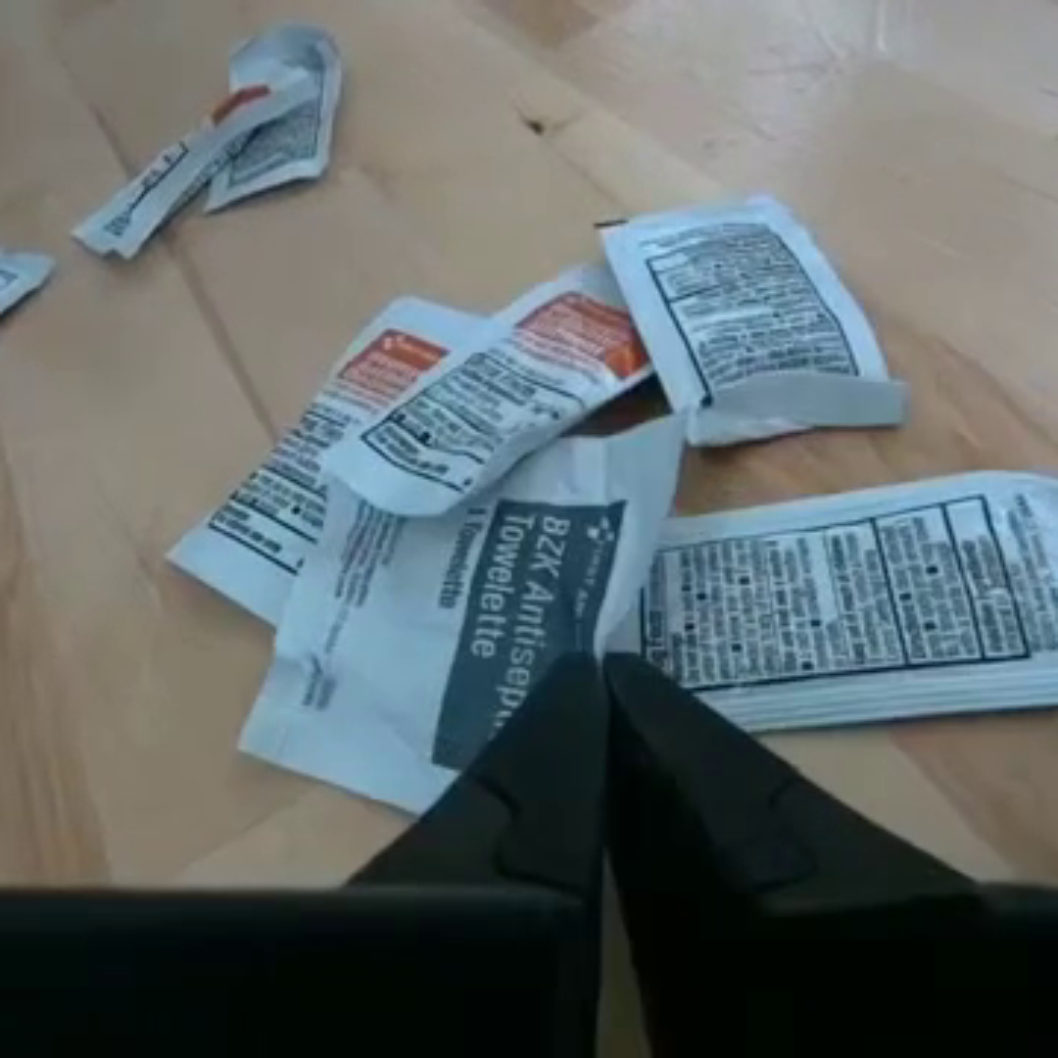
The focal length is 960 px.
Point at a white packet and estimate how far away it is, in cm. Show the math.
Location: (750, 318)
Opposite edges: (655, 368), (840, 286)
Size in pixels = sqrt((840 - 655)^2 + (368 - 286)^2) = 202 px
True size: about 3.1 cm
Distance from the camera = focal length * true size / size in pixels = 960 * 3.1 / 202 = 14.7 cm
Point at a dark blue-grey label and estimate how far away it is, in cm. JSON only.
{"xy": [548, 553], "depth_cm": 12.6}
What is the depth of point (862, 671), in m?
0.109
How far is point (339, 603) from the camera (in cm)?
13.0
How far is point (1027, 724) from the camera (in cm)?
10.3
